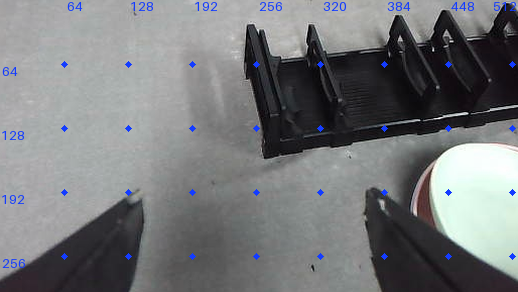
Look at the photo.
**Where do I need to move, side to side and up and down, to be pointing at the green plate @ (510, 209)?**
Shift it 246 mm right and 190 mm down.

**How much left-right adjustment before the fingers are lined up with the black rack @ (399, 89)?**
Looks like 163 mm right.

